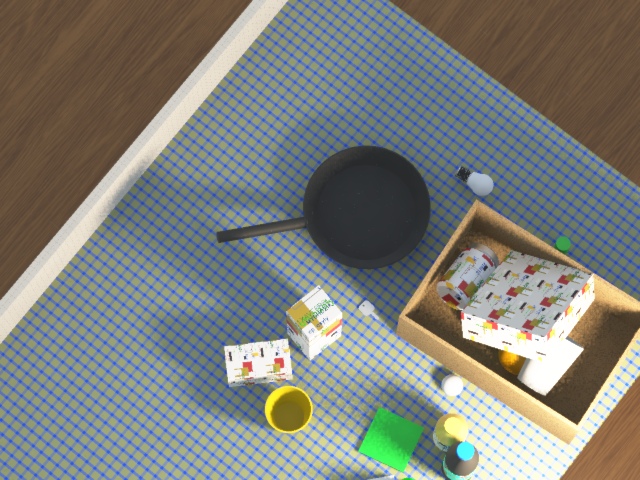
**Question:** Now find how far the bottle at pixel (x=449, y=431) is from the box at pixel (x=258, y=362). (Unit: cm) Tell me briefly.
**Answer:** About 38cm apart.

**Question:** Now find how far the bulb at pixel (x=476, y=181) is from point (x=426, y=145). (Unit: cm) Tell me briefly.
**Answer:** About 13cm apart.

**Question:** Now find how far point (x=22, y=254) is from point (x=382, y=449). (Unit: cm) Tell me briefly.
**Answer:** About 123cm apart.

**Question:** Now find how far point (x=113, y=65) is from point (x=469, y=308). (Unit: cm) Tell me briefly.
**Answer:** About 143cm apart.

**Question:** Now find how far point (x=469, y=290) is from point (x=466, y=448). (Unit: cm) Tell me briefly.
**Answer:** About 31cm apart.

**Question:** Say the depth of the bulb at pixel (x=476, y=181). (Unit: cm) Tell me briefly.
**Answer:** Roughly 427cm from the viewpoint.

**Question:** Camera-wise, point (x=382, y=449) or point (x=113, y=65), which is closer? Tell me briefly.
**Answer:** I'd say point (x=382, y=449).

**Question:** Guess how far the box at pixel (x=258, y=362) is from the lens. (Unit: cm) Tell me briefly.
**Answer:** Roughly 415cm.

